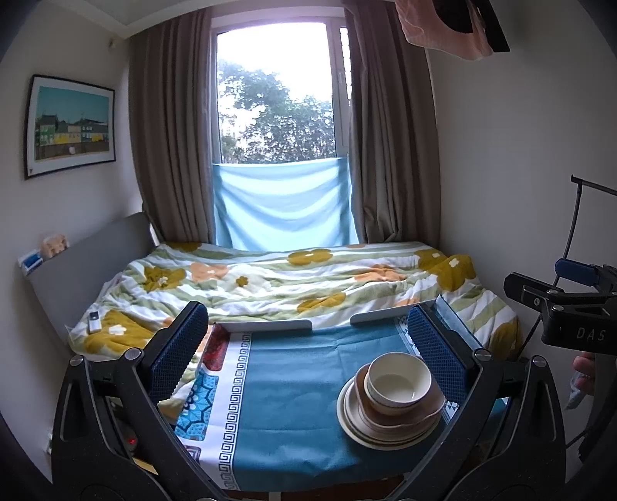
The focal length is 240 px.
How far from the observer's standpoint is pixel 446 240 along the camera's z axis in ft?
4.93

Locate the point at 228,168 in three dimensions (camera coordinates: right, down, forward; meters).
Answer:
(-0.587, -0.492, 1.617)

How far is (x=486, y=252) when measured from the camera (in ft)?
3.53

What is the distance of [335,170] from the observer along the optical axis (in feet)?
5.58

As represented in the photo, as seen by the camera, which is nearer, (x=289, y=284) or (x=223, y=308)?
(x=223, y=308)

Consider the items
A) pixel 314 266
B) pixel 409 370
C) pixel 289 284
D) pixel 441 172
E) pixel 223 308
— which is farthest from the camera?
pixel 441 172

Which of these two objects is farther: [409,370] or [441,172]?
[441,172]

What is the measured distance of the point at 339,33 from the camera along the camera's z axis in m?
1.35

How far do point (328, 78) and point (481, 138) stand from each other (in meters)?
1.16

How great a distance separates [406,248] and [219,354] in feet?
4.28

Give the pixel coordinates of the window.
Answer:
(274, 96)

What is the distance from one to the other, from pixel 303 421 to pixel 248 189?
1563 millimetres

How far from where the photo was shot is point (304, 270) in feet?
4.29

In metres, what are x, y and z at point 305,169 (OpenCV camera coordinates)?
(-0.031, -0.479, 1.684)

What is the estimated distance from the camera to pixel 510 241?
0.88 meters

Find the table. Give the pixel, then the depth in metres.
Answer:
[293, 385], 0.439 metres

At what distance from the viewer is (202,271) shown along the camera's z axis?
1289 millimetres

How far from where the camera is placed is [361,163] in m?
1.56

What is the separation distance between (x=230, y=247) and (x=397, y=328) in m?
1.49
